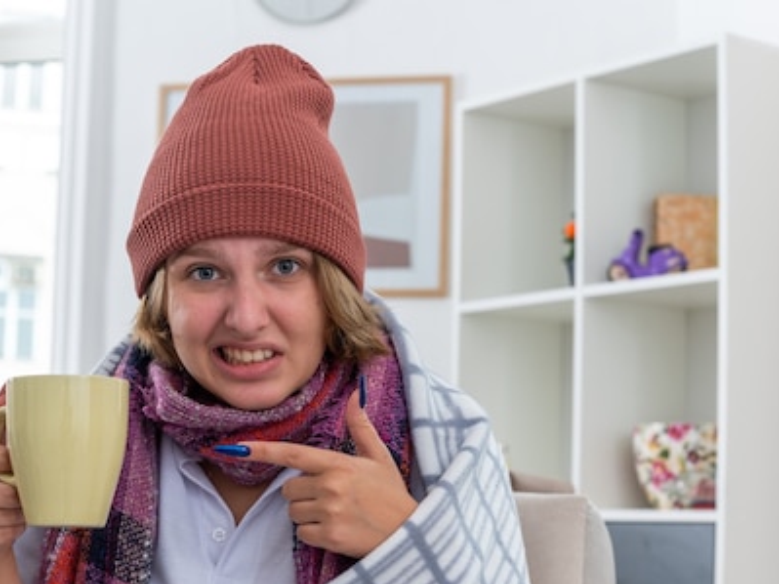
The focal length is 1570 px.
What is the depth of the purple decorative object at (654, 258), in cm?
322.3
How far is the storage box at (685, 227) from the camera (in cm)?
322.9
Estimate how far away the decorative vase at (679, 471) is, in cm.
309.8
